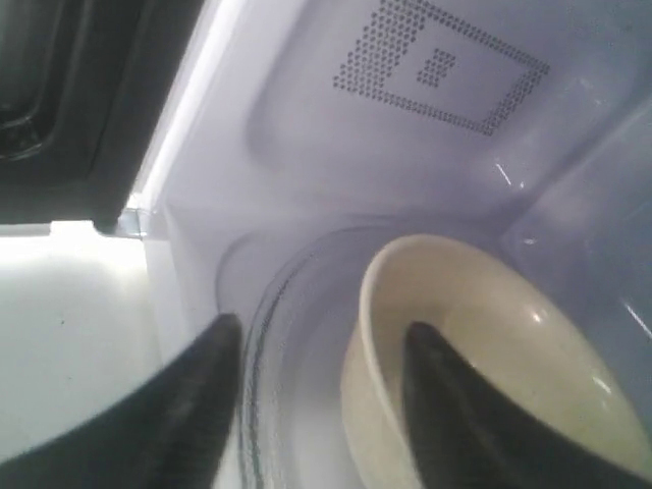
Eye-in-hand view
the surface at (35, 137) distance from viewpoint: 0.202 metres
sensor-to-surface at (176, 60) distance: 0.192 metres
nearer of the surface at (413, 142) and the surface at (138, 381): The surface at (138, 381)
